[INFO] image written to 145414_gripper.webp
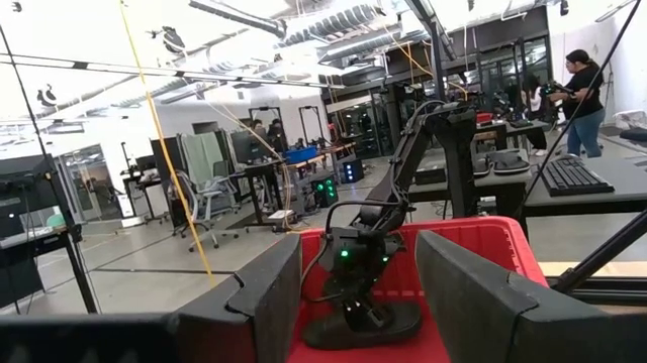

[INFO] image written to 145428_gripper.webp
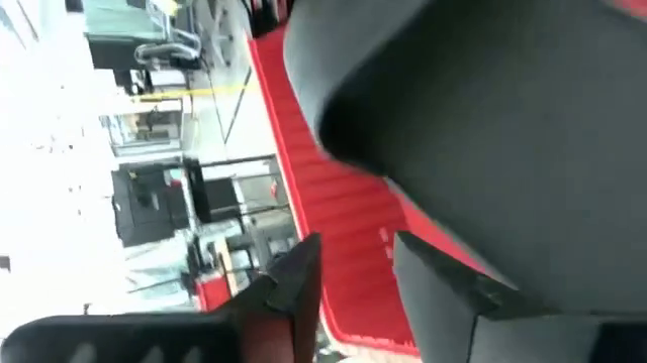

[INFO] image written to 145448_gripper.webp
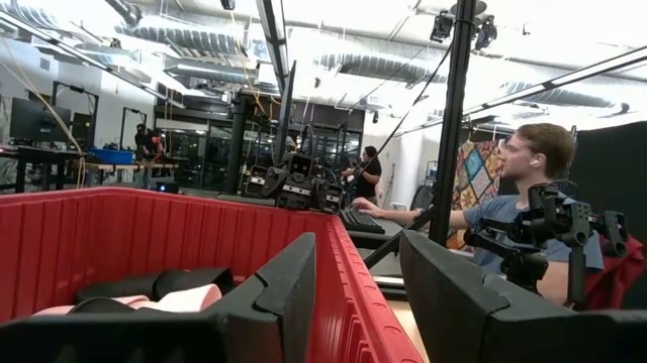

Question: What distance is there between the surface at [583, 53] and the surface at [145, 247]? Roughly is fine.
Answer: The distance of the surface at [583, 53] from the surface at [145, 247] is about 5.0 m.

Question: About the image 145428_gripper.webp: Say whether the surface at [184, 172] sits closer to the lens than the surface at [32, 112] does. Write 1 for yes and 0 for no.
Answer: 1

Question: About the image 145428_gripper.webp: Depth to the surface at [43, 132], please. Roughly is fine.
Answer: The surface at [43, 132] is at a depth of 4.8 m.

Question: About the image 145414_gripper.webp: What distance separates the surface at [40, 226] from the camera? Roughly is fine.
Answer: The camera is separated from the surface at [40, 226] by 2.1 m.

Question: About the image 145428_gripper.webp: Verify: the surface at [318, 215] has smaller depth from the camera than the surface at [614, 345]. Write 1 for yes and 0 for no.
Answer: 0

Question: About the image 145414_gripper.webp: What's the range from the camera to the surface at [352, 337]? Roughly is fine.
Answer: Judging by eye, the surface at [352, 337] is 0.6 m from the camera.

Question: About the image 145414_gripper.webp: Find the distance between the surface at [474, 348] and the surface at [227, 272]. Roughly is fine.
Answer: The distance separating the surface at [474, 348] and the surface at [227, 272] is roughly 3.6 m.

